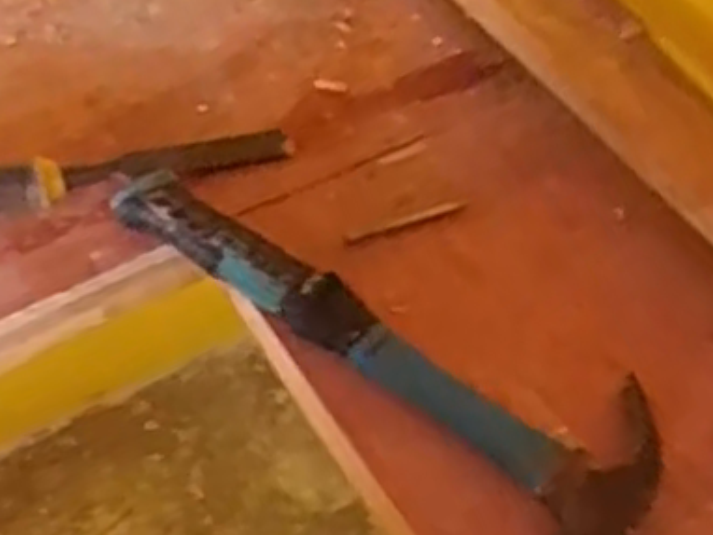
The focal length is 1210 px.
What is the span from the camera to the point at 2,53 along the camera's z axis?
2.408ft

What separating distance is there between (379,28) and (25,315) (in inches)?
11.04

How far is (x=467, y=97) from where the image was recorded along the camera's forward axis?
0.73 meters

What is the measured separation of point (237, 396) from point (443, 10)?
74.5cm

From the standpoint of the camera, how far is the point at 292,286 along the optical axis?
2.094 ft

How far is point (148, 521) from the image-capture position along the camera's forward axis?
4.402ft

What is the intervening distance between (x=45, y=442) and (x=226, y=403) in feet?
0.69

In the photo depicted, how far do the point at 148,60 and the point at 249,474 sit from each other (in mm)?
726

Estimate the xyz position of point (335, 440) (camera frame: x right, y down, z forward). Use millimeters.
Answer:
(-10, 82, 571)

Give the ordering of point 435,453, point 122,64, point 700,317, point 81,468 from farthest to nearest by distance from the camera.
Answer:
1. point 81,468
2. point 122,64
3. point 700,317
4. point 435,453

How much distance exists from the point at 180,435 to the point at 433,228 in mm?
783

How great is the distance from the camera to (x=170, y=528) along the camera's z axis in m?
1.34

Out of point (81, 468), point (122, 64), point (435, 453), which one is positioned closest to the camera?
point (435, 453)

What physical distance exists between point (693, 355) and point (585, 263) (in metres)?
0.08

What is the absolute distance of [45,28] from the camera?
0.75m

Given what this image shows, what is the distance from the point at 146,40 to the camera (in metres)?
0.76

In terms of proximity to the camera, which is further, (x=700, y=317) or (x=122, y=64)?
(x=122, y=64)

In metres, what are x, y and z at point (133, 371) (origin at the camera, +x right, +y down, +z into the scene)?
(-0.258, 0.121, 1.400)

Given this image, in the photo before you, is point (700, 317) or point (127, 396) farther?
point (127, 396)

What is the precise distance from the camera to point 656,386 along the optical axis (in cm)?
63.5

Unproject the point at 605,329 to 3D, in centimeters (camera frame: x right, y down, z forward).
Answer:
(13.5, 3.3, 65.6)

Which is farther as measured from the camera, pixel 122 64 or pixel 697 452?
pixel 122 64

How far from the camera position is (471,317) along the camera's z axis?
66.0 centimetres
